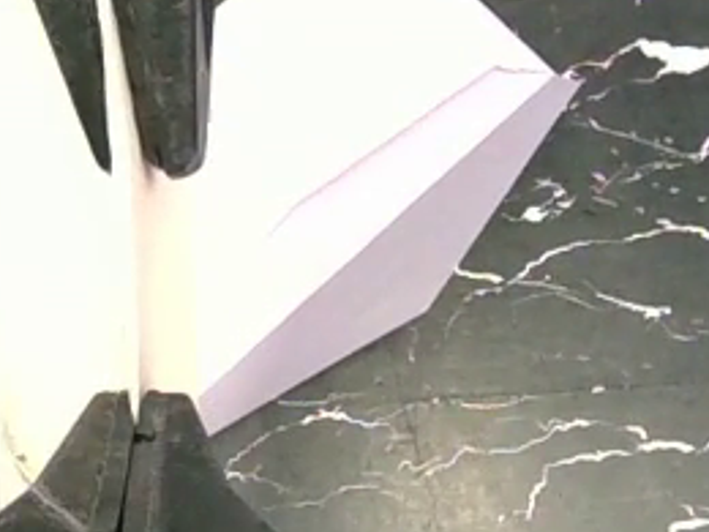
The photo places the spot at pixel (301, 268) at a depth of 45.0 cm.
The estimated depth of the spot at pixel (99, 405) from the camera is 13.2 cm.
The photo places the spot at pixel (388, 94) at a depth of 46.7 cm.
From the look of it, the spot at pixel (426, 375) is 44.5 cm from the camera.
